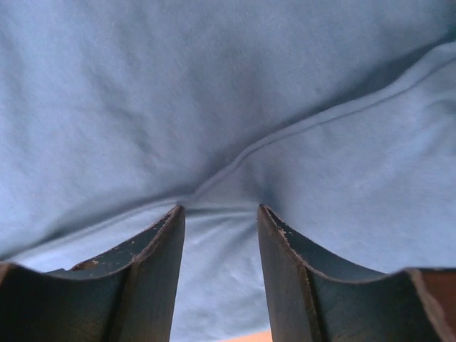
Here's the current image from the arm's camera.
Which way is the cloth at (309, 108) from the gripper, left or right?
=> right
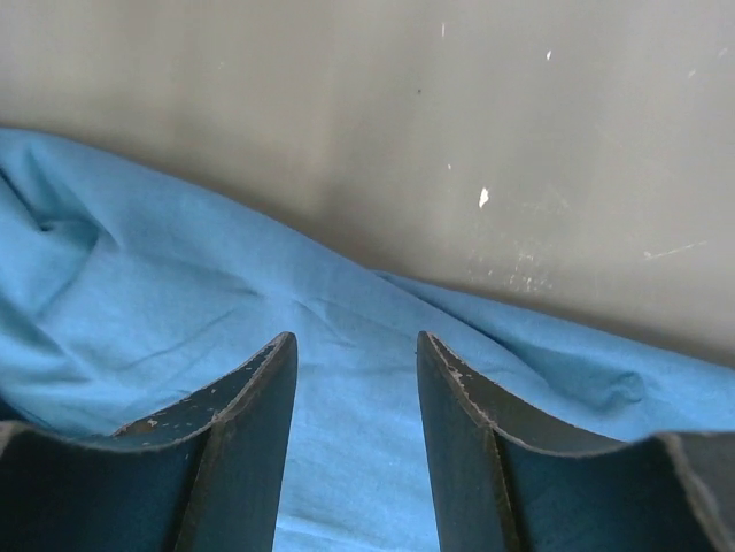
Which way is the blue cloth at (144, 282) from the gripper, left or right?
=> left
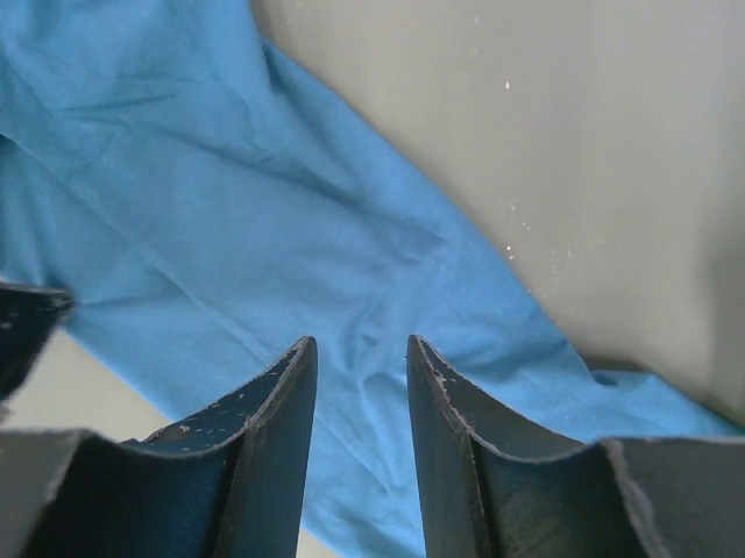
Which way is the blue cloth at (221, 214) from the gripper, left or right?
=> left
